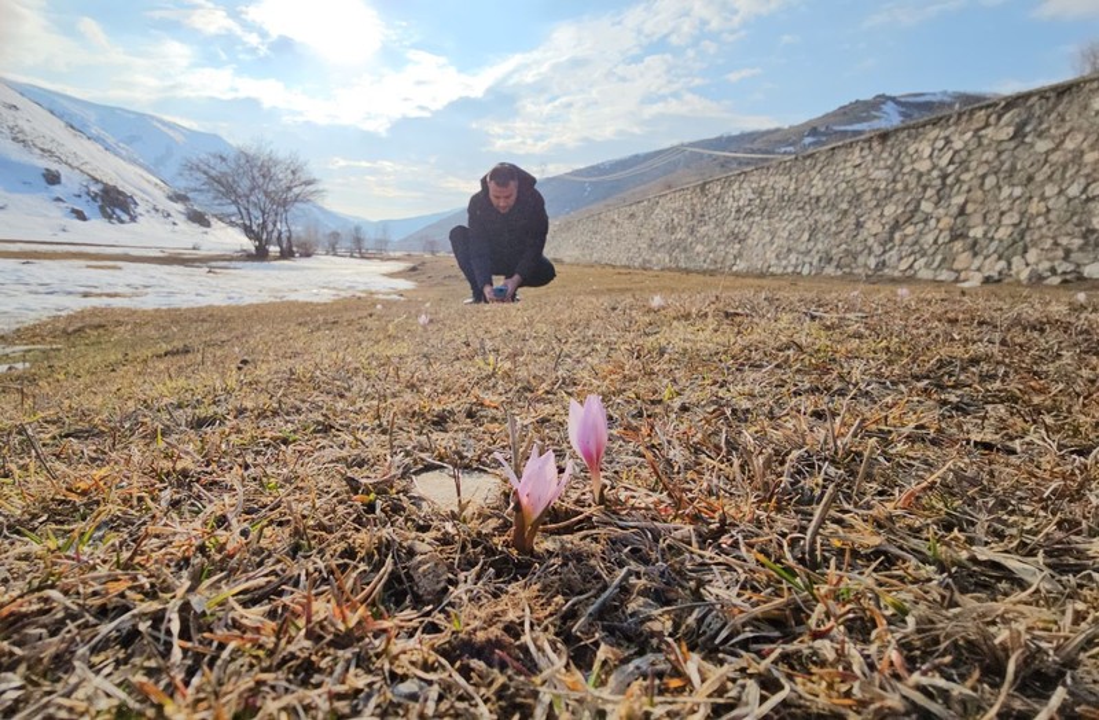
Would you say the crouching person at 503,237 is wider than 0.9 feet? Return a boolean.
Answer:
true
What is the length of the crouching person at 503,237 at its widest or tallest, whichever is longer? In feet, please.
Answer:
3.0 feet
